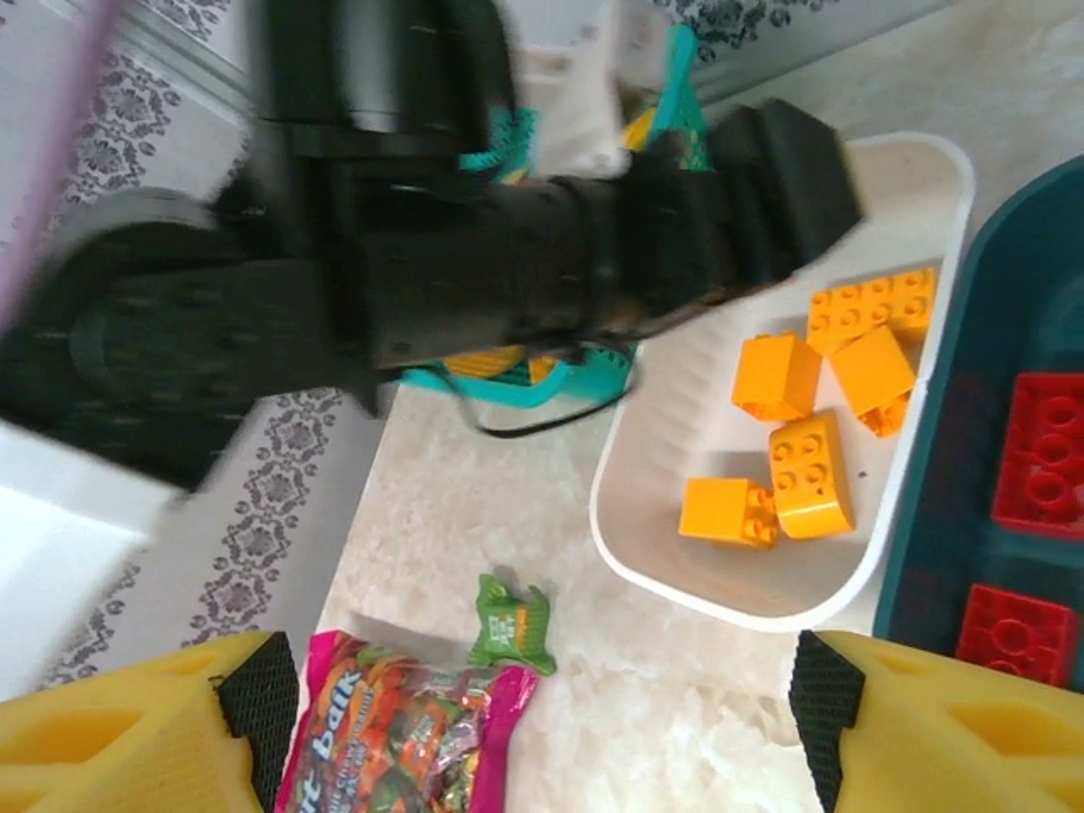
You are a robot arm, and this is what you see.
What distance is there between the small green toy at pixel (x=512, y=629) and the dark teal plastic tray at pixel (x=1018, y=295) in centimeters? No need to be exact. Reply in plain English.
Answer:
The dark teal plastic tray at pixel (x=1018, y=295) lies at a distance from the small green toy at pixel (x=512, y=629) of about 34 centimeters.
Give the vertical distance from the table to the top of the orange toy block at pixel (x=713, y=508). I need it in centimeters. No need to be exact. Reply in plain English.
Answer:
The top of the orange toy block at pixel (x=713, y=508) is 3 centimeters above the table.
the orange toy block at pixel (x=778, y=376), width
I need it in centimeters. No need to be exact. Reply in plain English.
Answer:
The breadth of the orange toy block at pixel (x=778, y=376) is about 4 centimeters.
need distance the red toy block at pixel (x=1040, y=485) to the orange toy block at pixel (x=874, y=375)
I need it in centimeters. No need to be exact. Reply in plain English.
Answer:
The straight-line distance between the red toy block at pixel (x=1040, y=485) and the orange toy block at pixel (x=874, y=375) is 8 centimeters.
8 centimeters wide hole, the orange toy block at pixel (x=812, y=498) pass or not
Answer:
yes
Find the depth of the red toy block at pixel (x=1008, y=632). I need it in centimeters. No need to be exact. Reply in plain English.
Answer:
The red toy block at pixel (x=1008, y=632) is at a depth of 25 centimeters.
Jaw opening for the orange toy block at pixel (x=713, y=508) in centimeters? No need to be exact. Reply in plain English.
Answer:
The physical width of the orange toy block at pixel (x=713, y=508) comes out to 3 centimeters.
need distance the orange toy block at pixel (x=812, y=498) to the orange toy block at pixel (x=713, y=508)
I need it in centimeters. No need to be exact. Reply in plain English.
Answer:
A straight line from the orange toy block at pixel (x=812, y=498) to the orange toy block at pixel (x=713, y=508) would be 5 centimeters long.
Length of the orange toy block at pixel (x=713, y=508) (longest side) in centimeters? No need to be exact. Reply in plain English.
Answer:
The physical length of the orange toy block at pixel (x=713, y=508) comes to roughly 5 centimeters.
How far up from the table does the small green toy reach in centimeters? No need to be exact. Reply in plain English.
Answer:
The small green toy rises 2 centimeters from the table.
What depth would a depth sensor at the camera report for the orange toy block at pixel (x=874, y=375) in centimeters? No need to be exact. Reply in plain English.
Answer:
The camera's distance to the orange toy block at pixel (x=874, y=375) comes out to 32 centimeters.
